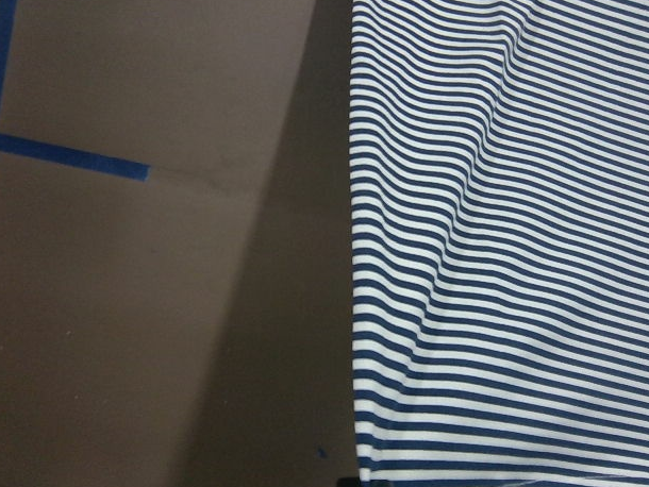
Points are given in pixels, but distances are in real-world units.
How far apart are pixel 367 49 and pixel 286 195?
9.4cm

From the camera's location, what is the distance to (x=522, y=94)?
0.919 ft

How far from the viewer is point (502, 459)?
199 mm

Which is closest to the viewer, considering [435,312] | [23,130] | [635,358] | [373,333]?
[373,333]

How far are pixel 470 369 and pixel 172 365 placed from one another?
0.175 metres

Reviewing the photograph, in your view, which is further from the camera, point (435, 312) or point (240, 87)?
point (240, 87)

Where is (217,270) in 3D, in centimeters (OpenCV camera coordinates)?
(-6.3, 1.6, 29.3)

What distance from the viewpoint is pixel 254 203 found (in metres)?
0.291

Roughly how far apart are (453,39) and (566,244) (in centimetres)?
12.4

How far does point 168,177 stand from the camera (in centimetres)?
28.8

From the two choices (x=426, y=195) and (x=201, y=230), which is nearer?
(x=426, y=195)

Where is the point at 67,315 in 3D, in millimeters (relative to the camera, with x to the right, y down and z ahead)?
(-149, 42, 289)

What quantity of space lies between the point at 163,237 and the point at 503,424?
20.5 cm

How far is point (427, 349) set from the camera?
0.680 feet

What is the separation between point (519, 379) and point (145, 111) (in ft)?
0.801

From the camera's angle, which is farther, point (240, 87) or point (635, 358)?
point (240, 87)

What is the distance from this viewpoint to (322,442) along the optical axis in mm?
305

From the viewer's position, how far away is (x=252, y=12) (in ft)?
0.934

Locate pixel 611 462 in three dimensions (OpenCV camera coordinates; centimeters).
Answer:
(12.6, 9.7, 21.6)

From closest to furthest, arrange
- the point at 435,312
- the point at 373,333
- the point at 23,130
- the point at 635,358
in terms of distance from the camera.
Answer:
the point at 373,333 → the point at 435,312 → the point at 635,358 → the point at 23,130

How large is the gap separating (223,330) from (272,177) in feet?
0.314

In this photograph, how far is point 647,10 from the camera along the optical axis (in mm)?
296

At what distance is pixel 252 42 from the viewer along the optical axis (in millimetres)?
286
